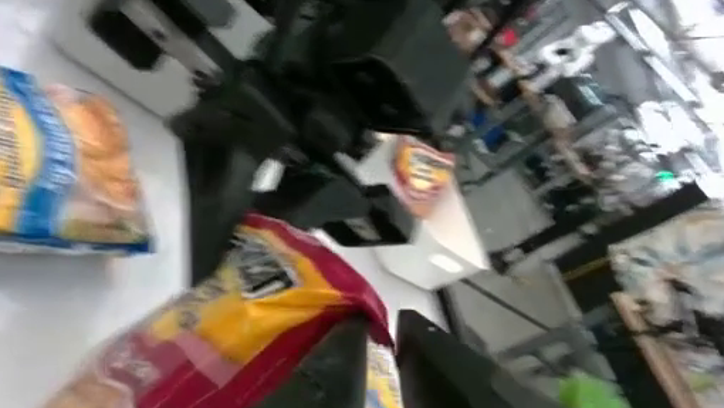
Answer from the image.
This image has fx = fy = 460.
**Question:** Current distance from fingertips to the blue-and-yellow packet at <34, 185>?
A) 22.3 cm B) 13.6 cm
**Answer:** A) 22.3 cm

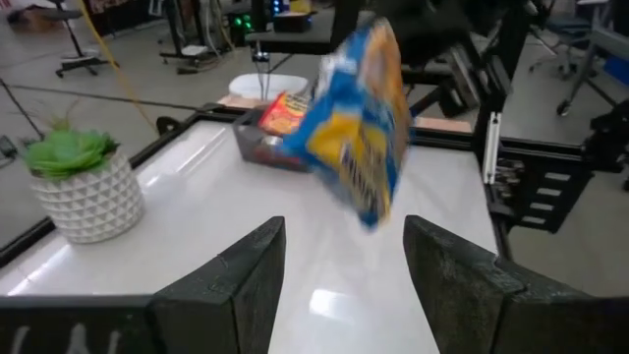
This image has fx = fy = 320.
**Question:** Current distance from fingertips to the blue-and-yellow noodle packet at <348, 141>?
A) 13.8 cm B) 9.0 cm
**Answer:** B) 9.0 cm

